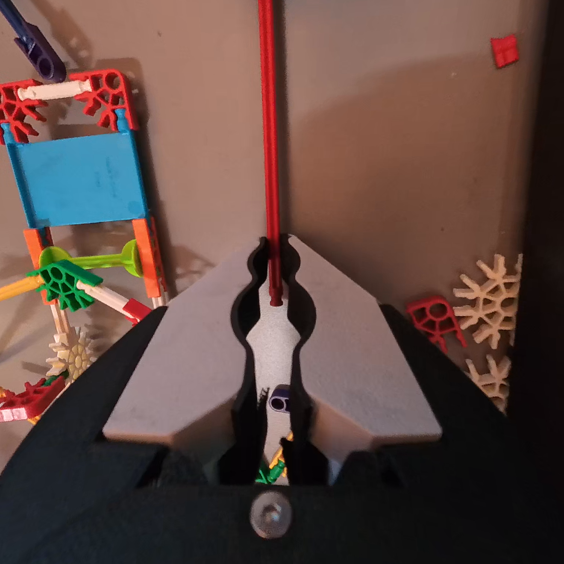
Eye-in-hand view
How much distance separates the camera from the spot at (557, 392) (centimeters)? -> approximately 13 centimeters
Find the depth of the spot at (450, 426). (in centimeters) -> approximately 7 centimeters
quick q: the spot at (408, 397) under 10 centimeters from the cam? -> yes
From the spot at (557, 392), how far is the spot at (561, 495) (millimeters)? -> approximately 43 millimeters
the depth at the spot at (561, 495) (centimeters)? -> approximately 13 centimeters
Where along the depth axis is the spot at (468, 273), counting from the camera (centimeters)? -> approximately 14 centimeters
